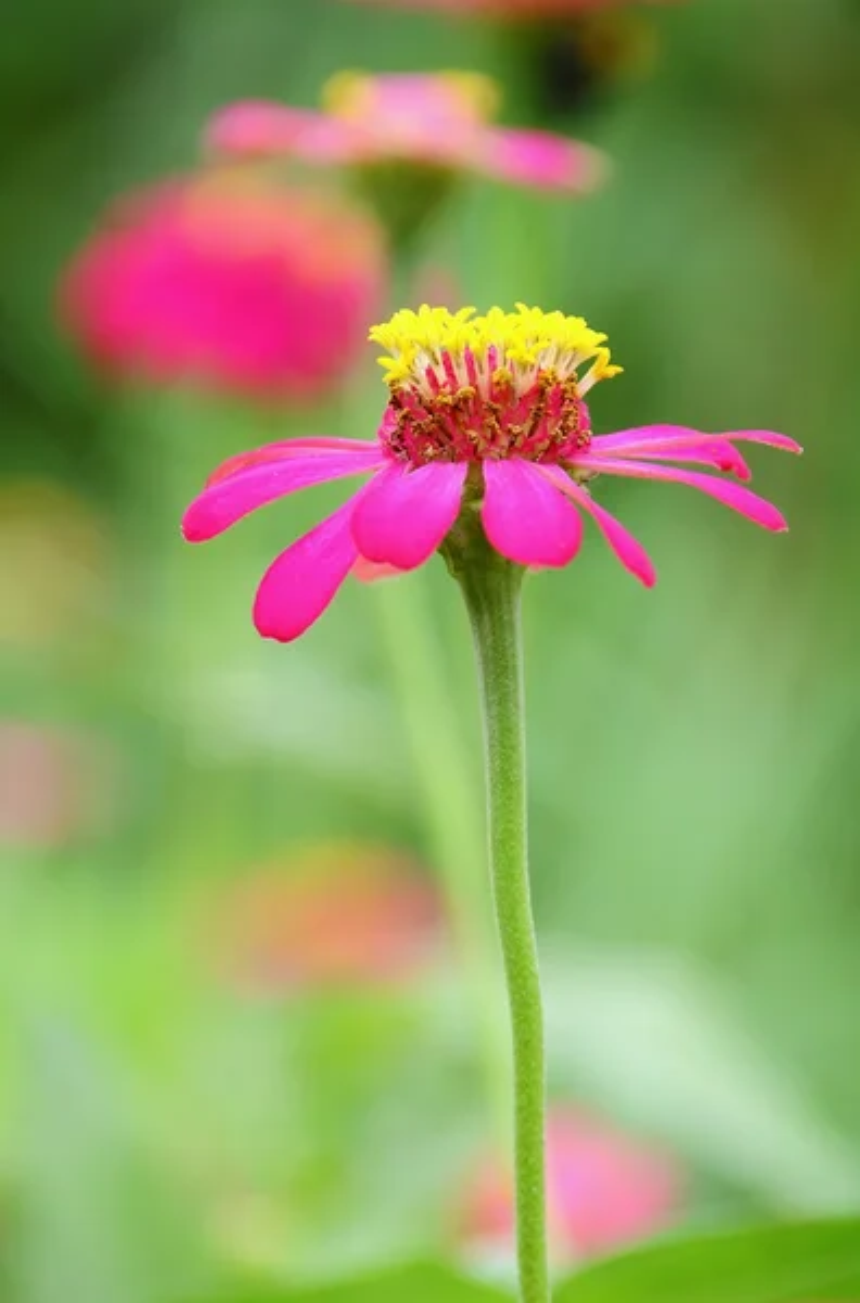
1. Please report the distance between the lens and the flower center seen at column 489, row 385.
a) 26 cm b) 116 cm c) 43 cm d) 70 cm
a
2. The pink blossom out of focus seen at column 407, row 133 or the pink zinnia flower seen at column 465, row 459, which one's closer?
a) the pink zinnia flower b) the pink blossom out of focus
a
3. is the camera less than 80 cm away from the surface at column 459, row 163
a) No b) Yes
b
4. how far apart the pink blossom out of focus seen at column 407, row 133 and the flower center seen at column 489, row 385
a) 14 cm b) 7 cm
a
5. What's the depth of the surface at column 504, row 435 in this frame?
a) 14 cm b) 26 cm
b
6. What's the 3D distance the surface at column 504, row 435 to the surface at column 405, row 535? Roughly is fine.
2 cm
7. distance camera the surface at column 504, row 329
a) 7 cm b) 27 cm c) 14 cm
b
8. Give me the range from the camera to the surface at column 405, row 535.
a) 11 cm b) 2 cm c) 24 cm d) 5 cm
c
